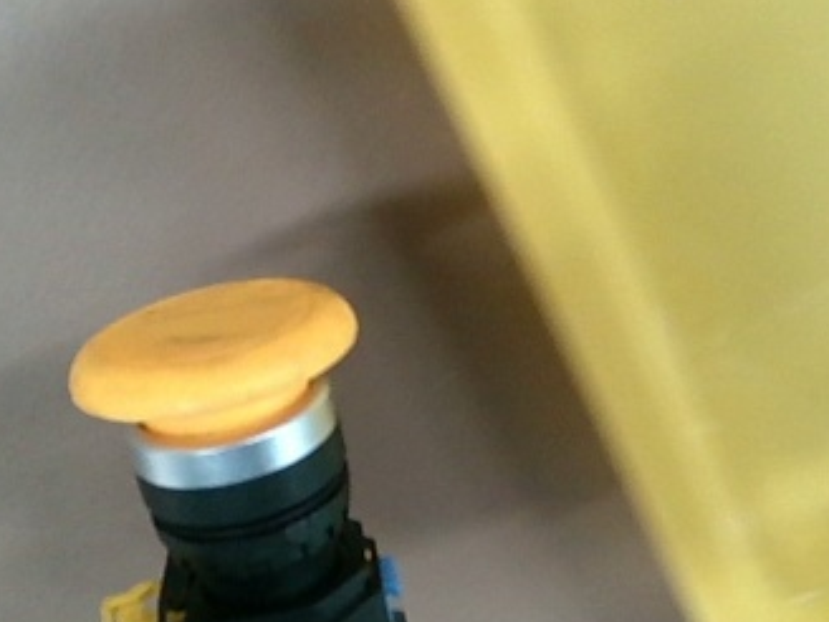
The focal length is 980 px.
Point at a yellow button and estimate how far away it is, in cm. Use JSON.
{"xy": [208, 367], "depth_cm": 12.3}
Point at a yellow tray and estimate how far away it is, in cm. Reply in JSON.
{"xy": [799, 21], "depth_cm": 19.4}
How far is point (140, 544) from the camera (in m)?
0.215
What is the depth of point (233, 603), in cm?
13.4
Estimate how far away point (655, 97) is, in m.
0.195
